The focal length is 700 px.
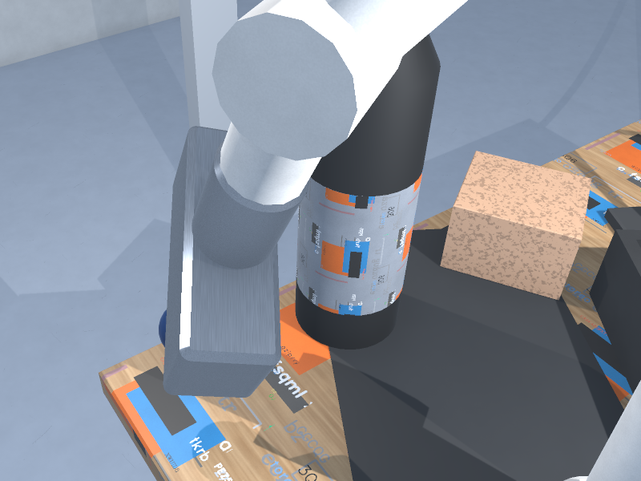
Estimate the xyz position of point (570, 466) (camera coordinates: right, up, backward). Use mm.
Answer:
(177, -160, -493)

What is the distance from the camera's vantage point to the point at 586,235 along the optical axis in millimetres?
695

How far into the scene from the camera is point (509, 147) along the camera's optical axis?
2.318 metres

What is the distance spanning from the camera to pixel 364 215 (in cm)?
47.5

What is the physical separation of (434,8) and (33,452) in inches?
54.68

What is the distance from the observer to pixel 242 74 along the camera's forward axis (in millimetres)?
232

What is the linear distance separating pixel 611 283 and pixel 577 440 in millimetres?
146

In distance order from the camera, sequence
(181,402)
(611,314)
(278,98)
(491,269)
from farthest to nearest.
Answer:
(491,269)
(611,314)
(181,402)
(278,98)

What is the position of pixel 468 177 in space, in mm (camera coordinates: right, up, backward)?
(135, 57, -634)

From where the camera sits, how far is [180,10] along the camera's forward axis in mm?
1621

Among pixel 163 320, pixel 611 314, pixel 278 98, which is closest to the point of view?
pixel 278 98

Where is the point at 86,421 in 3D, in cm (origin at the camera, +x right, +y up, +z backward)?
(-48.2, -37.2, -143.3)

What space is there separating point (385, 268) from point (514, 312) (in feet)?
0.517

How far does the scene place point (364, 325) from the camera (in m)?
0.550

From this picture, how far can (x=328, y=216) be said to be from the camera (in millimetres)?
484

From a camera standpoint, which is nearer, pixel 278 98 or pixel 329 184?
pixel 278 98

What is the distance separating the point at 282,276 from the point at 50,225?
25.99 inches

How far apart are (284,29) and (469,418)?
0.383 meters

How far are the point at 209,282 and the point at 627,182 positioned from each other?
589 mm

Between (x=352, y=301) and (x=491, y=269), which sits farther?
(x=491, y=269)

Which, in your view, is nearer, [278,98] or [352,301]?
[278,98]

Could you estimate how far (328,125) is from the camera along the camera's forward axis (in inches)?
9.11

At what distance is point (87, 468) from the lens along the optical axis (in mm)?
1352
